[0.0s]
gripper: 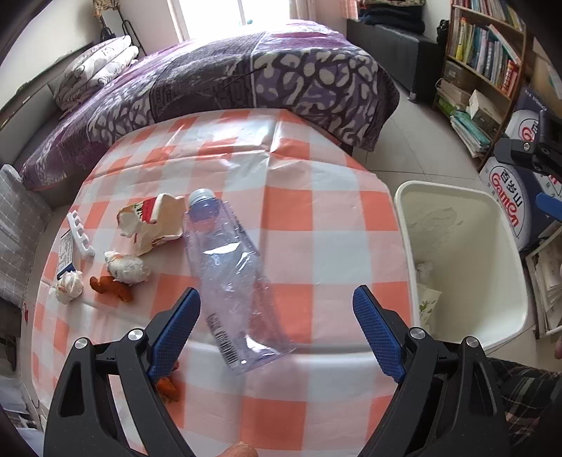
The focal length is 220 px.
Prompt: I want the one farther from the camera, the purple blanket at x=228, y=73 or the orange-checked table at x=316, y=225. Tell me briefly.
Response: It's the purple blanket.

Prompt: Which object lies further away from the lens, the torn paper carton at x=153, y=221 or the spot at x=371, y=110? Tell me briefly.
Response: I'd go with the spot at x=371, y=110.

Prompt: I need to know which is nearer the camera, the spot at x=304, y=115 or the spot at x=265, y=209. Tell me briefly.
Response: That's the spot at x=265, y=209.

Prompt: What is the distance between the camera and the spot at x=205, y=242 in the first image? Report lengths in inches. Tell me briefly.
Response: It's roughly 7.3 inches from the lens.

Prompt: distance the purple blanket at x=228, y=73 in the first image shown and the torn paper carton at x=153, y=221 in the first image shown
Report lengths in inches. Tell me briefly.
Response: It comes to 14.8 inches.

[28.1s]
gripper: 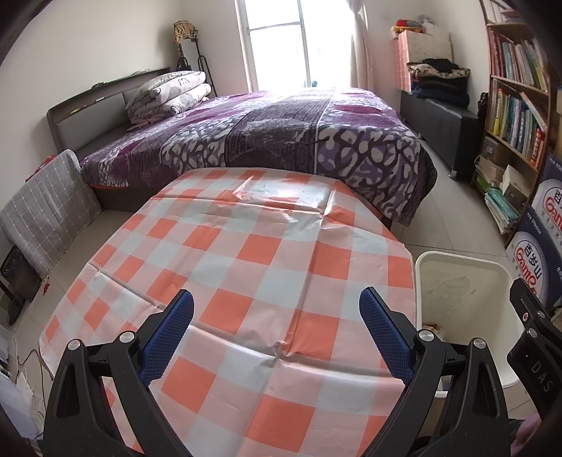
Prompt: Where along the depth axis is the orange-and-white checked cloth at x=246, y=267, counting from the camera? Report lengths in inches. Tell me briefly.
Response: Depth: 12.2 inches.

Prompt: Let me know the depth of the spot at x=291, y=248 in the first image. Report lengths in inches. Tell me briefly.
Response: 8.5 inches from the camera.

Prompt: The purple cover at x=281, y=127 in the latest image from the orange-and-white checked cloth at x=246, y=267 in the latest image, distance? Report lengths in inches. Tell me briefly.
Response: It comes to 16.1 inches.

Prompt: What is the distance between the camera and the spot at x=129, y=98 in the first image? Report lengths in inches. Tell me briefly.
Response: Roughly 15.5 inches.

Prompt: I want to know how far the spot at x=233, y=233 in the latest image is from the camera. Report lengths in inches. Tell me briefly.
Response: I'd estimate 14.6 inches.

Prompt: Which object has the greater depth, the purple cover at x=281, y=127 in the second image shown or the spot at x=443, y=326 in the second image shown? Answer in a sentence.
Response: I think the purple cover at x=281, y=127 in the second image shown.

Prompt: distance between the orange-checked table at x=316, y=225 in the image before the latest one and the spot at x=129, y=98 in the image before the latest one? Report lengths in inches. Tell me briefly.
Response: It's about 23.2 inches.

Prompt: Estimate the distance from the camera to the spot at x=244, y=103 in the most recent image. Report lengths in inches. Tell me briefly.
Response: Roughly 42.2 inches.

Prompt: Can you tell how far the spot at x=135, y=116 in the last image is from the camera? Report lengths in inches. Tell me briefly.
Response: That's 54.8 inches.

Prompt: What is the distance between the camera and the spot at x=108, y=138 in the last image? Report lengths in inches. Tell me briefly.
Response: Roughly 50.6 inches.

